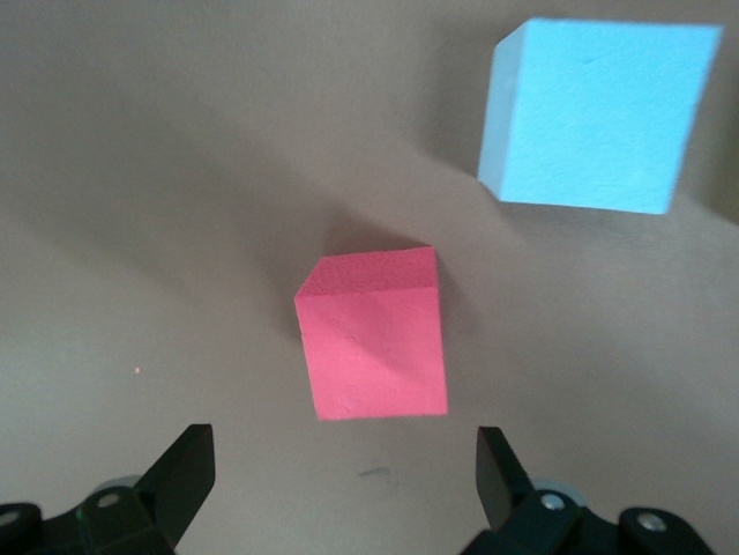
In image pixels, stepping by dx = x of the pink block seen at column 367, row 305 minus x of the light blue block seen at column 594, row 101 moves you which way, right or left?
left
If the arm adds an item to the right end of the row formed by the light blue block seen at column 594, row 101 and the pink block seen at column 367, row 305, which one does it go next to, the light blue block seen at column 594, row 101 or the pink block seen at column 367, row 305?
the light blue block
